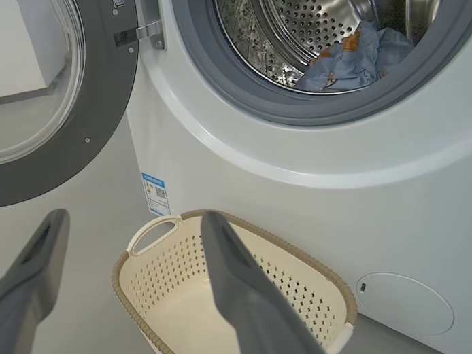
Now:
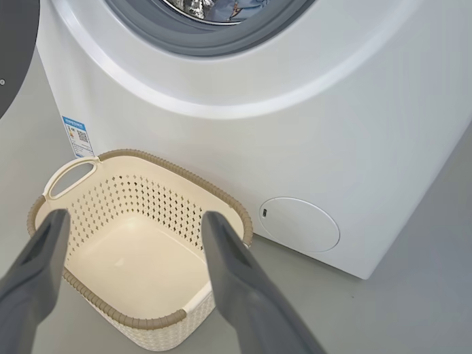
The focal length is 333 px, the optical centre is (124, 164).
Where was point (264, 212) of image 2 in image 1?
[362, 286]
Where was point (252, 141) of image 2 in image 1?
[354, 212]
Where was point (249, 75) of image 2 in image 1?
[351, 147]
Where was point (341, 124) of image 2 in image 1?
[460, 203]
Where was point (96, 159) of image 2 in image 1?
[179, 218]
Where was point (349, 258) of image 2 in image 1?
[465, 346]
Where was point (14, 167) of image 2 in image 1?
[88, 217]
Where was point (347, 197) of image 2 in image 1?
[465, 279]
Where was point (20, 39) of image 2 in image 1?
[116, 104]
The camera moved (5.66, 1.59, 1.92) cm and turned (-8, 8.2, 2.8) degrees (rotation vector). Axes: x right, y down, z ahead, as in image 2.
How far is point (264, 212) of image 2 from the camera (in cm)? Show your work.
Match in image 1: (362, 286)
Lens distortion: too large to triangulate
Depth by eye: about 46.6 cm
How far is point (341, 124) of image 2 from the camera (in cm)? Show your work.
Match in image 1: (460, 203)
Lens distortion: too large to triangulate
Depth by eye: about 32.4 cm
